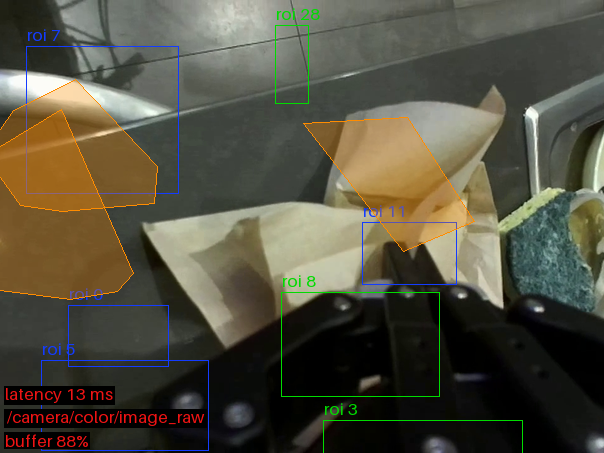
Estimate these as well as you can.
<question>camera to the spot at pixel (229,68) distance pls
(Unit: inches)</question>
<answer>~41.4 inches</answer>
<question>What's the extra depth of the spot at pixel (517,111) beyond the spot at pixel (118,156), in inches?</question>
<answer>~4.9 inches</answer>
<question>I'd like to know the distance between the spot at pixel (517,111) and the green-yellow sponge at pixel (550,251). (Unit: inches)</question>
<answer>~4.0 inches</answer>
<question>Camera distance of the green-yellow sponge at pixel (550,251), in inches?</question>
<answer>~12.4 inches</answer>
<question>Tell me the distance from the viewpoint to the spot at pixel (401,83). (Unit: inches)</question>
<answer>~10.1 inches</answer>
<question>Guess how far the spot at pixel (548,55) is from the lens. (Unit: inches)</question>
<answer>~12.7 inches</answer>
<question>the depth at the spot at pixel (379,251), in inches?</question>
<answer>~6.9 inches</answer>
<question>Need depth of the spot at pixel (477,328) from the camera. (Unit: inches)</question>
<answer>~4.0 inches</answer>
